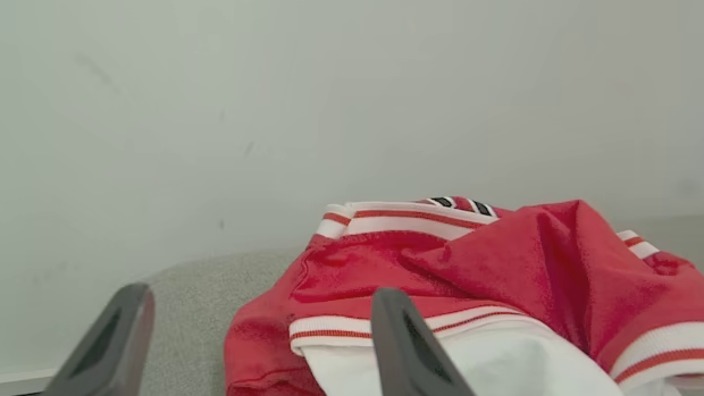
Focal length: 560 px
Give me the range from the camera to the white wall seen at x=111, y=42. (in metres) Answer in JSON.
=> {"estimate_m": 0.520}
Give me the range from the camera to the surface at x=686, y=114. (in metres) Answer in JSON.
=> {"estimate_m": 0.854}
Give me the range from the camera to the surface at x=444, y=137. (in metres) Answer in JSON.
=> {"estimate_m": 0.721}
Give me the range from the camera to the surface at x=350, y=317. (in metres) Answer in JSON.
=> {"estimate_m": 0.222}
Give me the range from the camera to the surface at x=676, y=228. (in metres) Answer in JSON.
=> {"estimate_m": 0.465}
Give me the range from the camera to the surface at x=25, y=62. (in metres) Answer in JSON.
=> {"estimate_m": 0.493}
